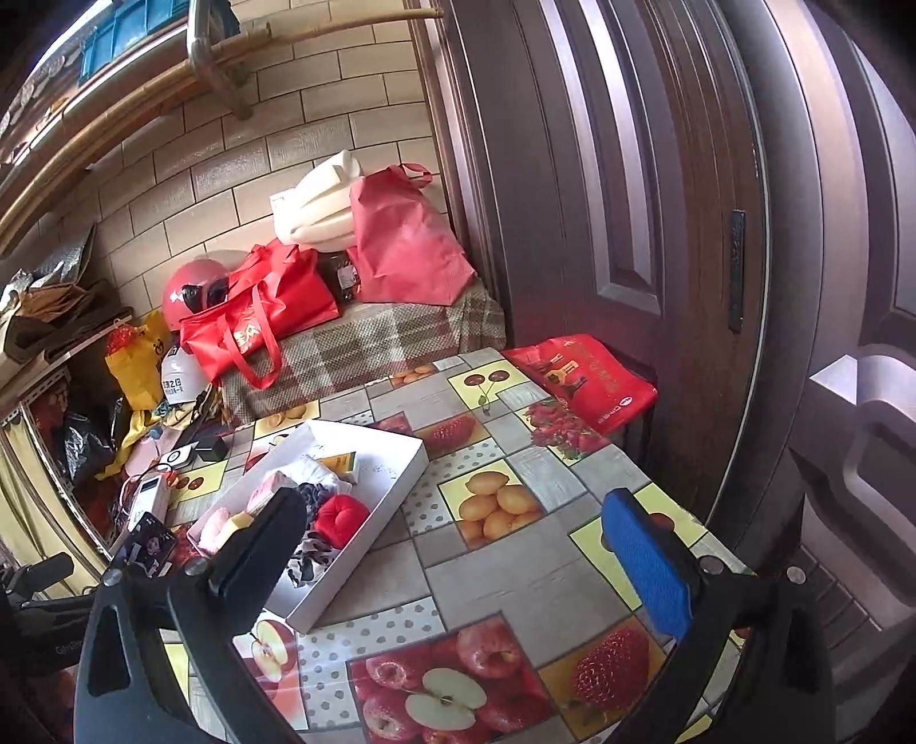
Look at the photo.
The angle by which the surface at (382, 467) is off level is 3°.
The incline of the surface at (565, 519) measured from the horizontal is 0°.
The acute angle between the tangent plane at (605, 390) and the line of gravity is 74°.
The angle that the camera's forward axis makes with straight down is 63°.
